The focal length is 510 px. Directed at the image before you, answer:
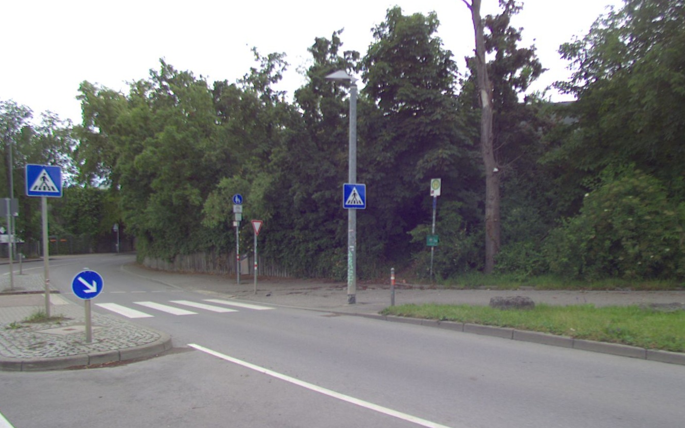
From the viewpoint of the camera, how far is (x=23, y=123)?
4982 centimetres

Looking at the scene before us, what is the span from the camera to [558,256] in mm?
14653

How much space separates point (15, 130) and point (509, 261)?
163 ft

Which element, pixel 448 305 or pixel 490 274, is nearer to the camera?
pixel 448 305

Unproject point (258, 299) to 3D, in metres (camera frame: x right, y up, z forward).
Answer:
(-2.70, -2.70, 16.54)

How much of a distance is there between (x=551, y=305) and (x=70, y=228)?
225 feet

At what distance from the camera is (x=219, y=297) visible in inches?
726

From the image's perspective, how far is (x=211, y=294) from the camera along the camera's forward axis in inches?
763

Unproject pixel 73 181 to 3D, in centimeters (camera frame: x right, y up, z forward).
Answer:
(-2454, 285, 4817)

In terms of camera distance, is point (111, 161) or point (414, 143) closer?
point (414, 143)

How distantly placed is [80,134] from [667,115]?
38939 millimetres

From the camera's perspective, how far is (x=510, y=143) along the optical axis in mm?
20356

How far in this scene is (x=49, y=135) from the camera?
46.8m

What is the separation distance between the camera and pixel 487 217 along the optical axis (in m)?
17.7

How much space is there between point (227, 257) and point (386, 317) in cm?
1598

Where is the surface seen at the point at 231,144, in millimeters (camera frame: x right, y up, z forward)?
(-5004, 3066, 23647)

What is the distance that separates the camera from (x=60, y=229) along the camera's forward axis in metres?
67.2

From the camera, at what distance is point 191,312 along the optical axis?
13.4 m

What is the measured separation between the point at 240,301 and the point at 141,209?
17525 mm

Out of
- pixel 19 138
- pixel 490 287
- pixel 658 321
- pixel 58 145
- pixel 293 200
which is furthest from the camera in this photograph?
pixel 19 138

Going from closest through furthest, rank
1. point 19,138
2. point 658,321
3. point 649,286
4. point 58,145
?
point 658,321, point 649,286, point 58,145, point 19,138

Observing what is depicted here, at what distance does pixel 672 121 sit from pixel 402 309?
31.7 feet

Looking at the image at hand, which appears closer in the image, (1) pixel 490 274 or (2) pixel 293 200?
(1) pixel 490 274
